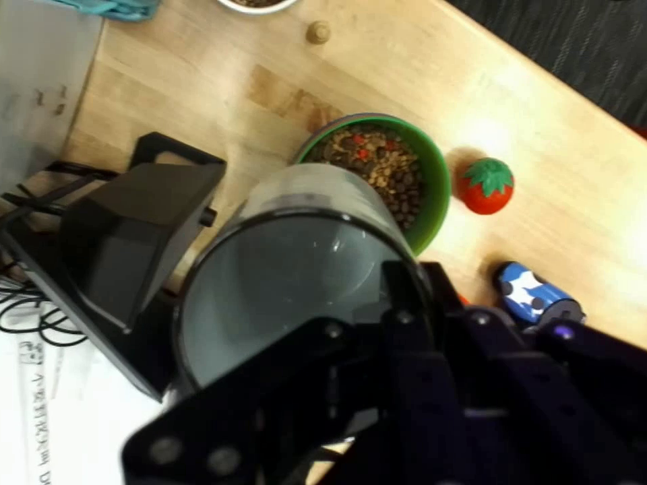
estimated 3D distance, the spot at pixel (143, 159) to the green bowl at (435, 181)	21.8 cm
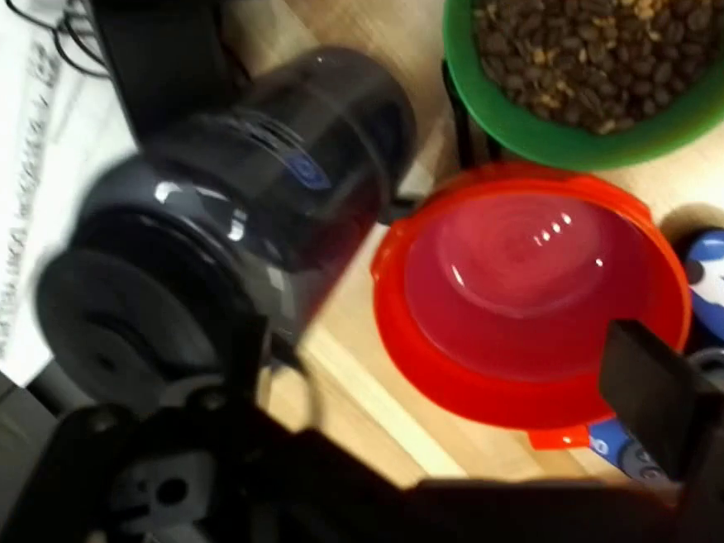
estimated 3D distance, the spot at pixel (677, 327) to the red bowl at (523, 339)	9.3 cm
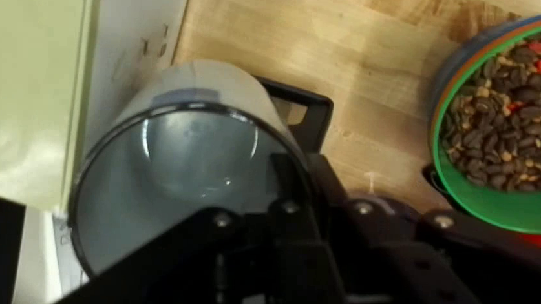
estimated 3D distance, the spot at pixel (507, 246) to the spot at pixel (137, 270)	8.4 cm
